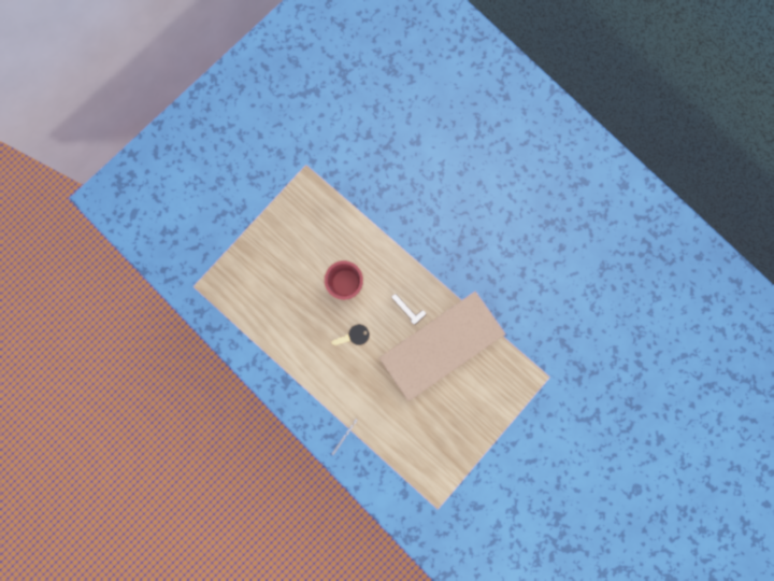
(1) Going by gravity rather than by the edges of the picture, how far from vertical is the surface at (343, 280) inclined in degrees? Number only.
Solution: 90
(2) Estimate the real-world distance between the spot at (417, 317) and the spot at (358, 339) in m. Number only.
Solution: 0.08
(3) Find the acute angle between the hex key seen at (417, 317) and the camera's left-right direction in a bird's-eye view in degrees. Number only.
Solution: 48
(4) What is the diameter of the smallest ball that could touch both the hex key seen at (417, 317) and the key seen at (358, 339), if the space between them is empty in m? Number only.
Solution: 0.04
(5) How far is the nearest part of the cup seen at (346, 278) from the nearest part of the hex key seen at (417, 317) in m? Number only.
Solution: 0.04
